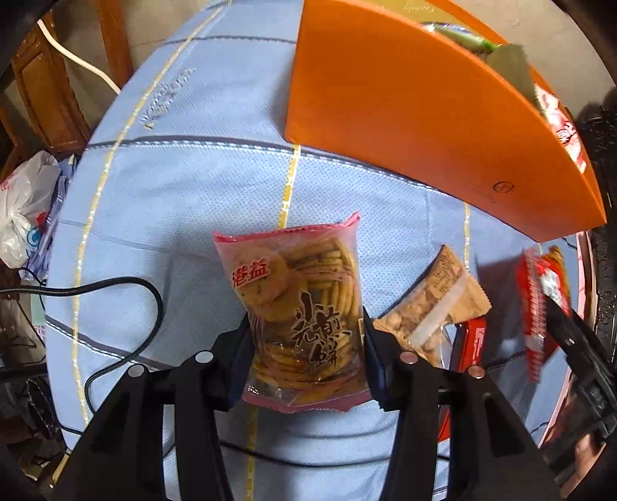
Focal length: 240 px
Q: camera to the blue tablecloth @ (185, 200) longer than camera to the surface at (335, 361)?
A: yes
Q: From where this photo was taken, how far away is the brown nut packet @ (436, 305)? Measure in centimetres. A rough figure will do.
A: The depth is 15 cm.
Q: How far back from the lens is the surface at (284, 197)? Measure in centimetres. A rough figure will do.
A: The depth is 15 cm.
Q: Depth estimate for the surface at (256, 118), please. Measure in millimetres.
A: Approximately 156 mm.
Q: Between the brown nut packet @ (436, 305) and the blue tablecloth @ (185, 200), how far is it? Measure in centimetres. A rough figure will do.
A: Estimated: 19 cm.
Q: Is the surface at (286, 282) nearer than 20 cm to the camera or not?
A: yes
